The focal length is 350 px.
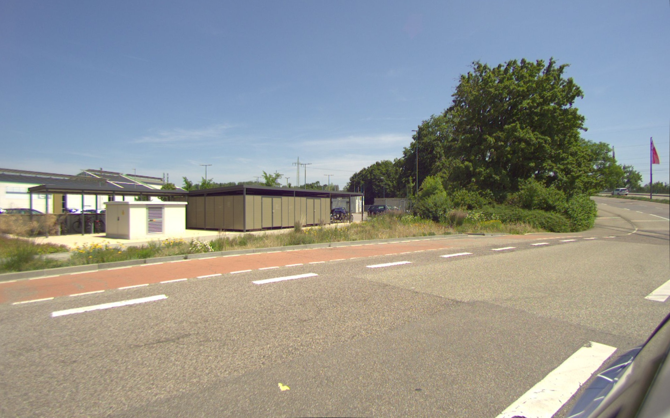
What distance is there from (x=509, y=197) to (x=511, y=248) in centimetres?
1534

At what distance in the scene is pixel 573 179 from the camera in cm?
2572

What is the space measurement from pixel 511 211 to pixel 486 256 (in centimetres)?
1586

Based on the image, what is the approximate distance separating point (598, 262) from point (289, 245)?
352 inches

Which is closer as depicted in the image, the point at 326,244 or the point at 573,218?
the point at 326,244

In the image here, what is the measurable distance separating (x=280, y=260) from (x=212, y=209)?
15244 millimetres

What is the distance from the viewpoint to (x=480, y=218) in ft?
69.4

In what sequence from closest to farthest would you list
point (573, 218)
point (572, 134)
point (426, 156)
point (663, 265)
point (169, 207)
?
point (663, 265)
point (169, 207)
point (573, 218)
point (572, 134)
point (426, 156)

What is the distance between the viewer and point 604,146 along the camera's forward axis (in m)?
40.9

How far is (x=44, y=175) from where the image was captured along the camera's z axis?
3011 inches

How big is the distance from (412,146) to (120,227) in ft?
144

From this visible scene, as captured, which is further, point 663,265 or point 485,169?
point 485,169

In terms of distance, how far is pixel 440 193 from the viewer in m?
27.2

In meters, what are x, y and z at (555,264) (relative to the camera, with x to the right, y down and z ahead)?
(5.81, 1.48, 8.93)

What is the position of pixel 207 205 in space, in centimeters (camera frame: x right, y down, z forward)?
(-824, 4, 2319)

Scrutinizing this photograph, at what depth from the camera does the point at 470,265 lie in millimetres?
8595

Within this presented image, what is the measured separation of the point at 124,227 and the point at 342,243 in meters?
11.3

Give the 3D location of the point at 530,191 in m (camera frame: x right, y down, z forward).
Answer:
(14.18, -0.94, 24.61)

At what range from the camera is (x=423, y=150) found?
174 ft

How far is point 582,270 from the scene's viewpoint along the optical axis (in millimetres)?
8220

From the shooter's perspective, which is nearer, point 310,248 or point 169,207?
point 310,248

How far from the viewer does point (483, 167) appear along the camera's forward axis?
2730 cm

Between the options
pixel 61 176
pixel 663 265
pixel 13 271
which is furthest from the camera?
pixel 61 176
